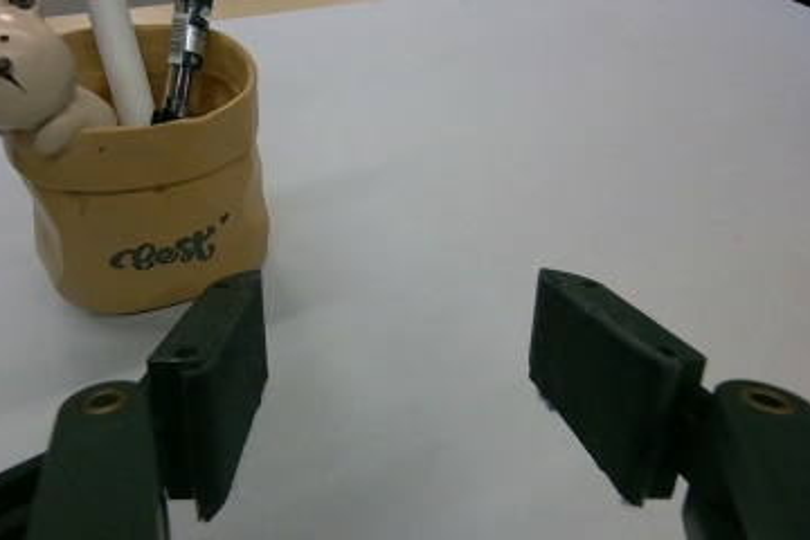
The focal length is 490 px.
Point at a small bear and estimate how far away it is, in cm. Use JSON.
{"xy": [1, 68], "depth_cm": 10.6}
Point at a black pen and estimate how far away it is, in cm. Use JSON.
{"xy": [178, 77], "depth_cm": 15.9}
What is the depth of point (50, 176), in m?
0.131
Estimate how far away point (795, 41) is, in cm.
41.4
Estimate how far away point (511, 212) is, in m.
0.239
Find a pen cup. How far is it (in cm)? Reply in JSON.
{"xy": [151, 223], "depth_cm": 14.9}
